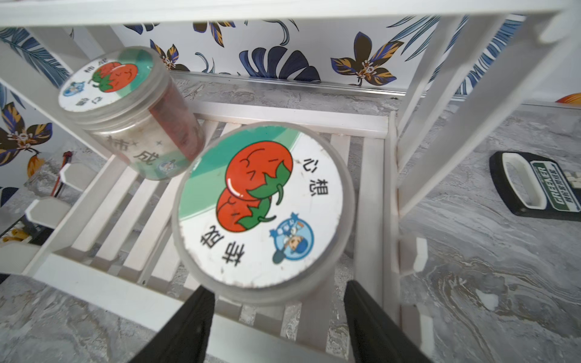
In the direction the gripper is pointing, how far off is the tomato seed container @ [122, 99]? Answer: 0.091 m
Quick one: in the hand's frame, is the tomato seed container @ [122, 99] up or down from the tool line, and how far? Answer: up by 0.070 m
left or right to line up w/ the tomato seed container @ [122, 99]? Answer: left
